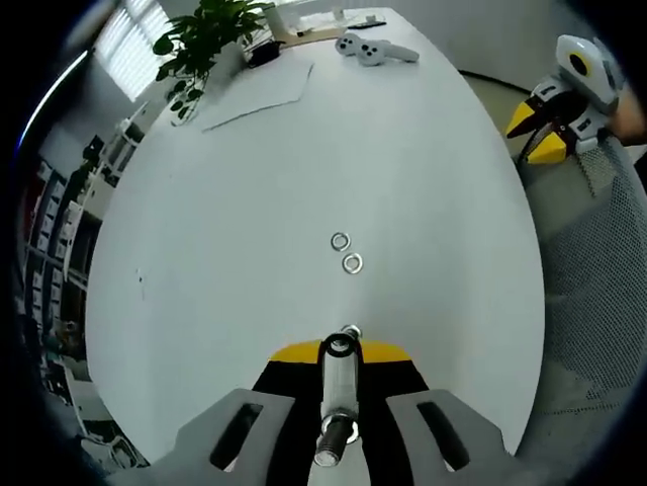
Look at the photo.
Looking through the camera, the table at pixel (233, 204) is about 26.2 cm away.
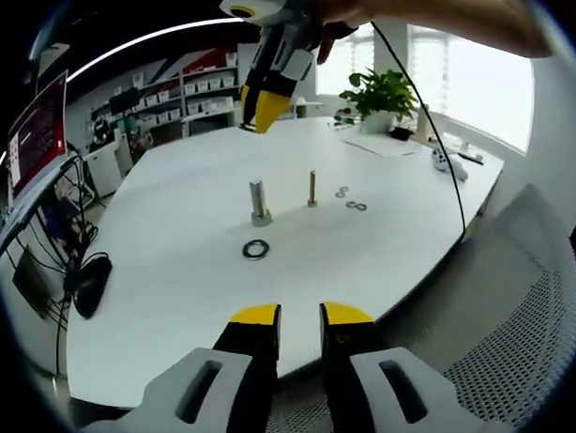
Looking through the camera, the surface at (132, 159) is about 283.0 cm away.
